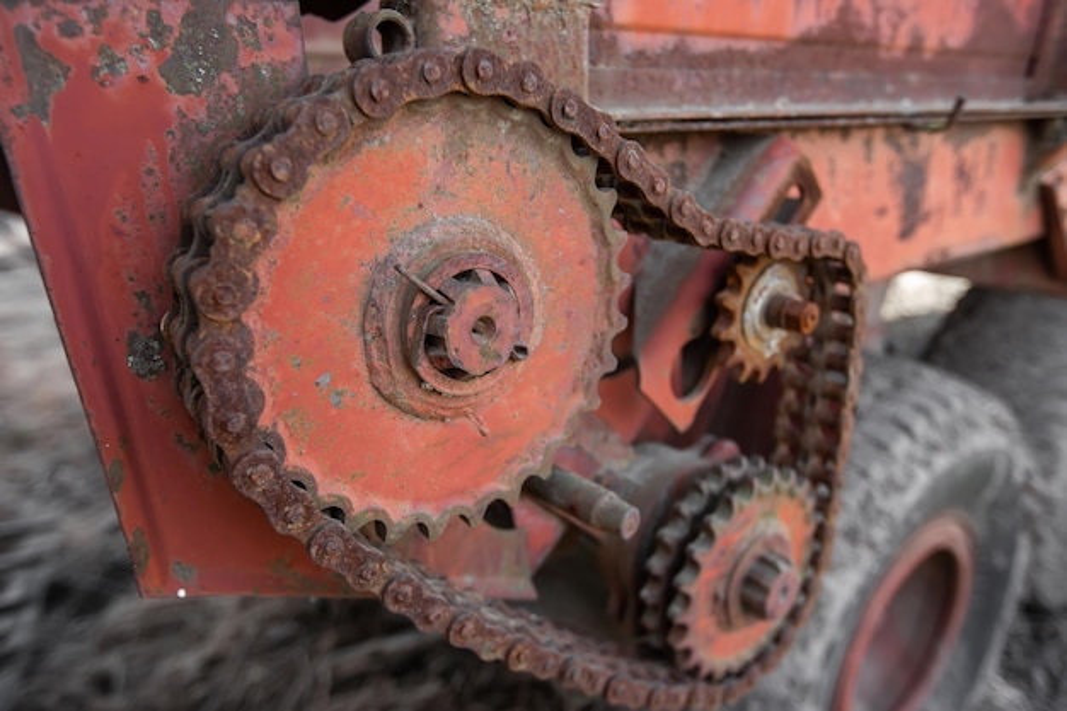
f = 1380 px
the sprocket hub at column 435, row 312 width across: 29.2 cm
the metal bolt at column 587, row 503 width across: 3.1 cm
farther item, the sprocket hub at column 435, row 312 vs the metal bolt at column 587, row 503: the metal bolt
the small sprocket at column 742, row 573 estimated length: 18.7 cm
